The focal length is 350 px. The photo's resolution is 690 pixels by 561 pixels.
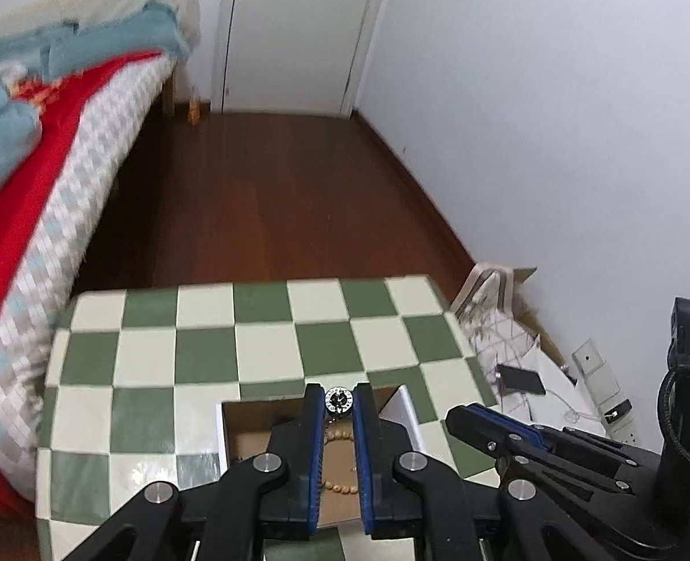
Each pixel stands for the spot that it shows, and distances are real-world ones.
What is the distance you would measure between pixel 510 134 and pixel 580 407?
0.877 meters

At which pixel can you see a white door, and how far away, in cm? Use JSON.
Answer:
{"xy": [299, 14], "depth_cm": 165.4}

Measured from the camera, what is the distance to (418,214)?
1.596 m

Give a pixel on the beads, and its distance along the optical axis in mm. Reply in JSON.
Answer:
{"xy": [340, 435], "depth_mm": 354}

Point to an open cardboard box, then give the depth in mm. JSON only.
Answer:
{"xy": [241, 431], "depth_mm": 332}

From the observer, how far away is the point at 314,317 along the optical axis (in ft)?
1.525

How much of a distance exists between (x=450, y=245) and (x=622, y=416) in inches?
37.21

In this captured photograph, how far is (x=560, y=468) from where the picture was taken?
0.380ft

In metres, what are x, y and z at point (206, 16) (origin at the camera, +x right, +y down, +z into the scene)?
(-0.777, -1.532, 1.492)

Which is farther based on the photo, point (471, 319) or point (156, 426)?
point (471, 319)

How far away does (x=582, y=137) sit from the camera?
767mm

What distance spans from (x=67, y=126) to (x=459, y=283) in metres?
1.389

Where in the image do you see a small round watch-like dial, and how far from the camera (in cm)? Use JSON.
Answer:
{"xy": [339, 401], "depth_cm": 12.6}

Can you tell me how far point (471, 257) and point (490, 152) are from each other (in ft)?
1.346

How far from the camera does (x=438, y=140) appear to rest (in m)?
1.441

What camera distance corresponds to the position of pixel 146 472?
275 millimetres

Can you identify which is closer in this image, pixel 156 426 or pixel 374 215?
pixel 156 426

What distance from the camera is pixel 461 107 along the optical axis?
125.6 cm

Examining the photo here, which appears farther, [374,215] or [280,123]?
[280,123]

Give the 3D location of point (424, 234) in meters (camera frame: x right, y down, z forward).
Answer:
(0.345, -0.201, 1.495)

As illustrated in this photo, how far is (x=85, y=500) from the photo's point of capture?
228 mm
